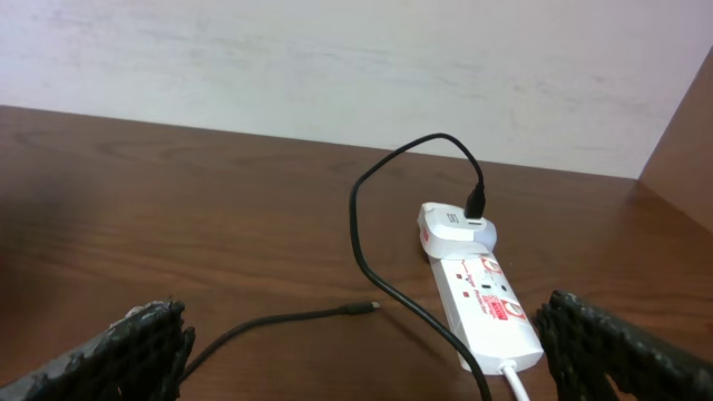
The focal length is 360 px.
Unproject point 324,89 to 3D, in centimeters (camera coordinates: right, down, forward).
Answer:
(-4.4, -16.9, 56.1)

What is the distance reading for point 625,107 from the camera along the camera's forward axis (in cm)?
57.7

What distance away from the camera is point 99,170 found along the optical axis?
1.486 ft

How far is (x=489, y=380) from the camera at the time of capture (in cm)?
26.8

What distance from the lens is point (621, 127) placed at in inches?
23.41

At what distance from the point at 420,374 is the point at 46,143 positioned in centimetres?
56.8

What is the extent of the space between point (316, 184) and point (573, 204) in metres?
0.378

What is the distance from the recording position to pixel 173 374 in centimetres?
9.2

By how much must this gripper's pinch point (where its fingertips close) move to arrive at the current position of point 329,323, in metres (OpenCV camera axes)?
(-0.020, 0.068, 0.203)

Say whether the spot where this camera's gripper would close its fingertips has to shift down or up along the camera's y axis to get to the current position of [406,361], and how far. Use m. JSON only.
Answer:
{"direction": "down", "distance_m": 0.090}

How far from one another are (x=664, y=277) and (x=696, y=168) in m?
0.255

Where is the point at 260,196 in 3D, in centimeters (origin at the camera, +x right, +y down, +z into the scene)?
(-11.5, -0.3, 44.7)

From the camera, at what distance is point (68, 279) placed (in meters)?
0.304

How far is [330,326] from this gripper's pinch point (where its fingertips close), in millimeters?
213

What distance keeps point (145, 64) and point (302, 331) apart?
0.486 metres

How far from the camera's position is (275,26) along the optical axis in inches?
20.28

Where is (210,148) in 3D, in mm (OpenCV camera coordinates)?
(-215, -75, 541)

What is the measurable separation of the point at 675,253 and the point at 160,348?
58.3 cm

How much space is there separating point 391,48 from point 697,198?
512 mm

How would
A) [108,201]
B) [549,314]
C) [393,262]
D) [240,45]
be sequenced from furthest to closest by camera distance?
[240,45] → [108,201] → [393,262] → [549,314]

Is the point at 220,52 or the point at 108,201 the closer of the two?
the point at 108,201

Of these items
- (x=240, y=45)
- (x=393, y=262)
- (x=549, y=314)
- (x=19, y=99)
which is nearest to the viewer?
(x=549, y=314)

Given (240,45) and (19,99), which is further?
(19,99)

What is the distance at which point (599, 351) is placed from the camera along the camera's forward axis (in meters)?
0.071

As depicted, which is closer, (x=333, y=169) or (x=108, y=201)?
(x=108, y=201)

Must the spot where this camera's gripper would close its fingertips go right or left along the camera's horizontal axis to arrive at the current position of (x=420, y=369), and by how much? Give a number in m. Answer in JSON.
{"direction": "right", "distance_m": 0.051}

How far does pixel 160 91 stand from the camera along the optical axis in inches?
22.22
